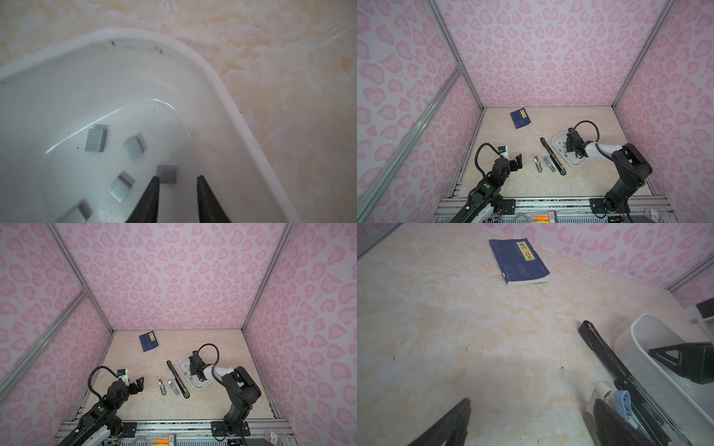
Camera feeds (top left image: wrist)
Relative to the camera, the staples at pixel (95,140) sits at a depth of 11 centimeters.
